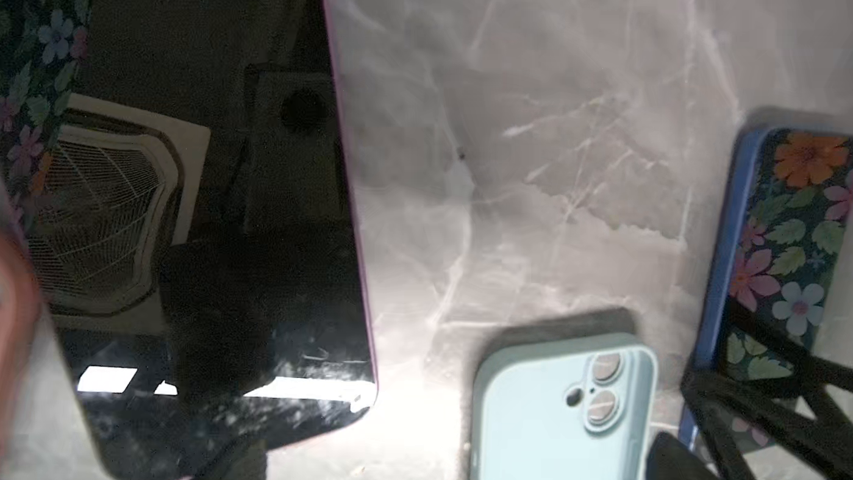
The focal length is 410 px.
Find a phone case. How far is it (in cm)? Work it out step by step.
Position in the image: (793, 185)
Endpoints: (752, 378), (805, 129)
Apparent size = √((805 - 752)² + (378 - 129)²) = 255 px
Real size ≈ 10.5 cm
Distance = focal length · real size / apparent size = 410 · 10.5 / 255 = 16.9 cm
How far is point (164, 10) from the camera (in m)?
0.090
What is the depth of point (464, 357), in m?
0.145
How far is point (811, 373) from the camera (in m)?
0.179
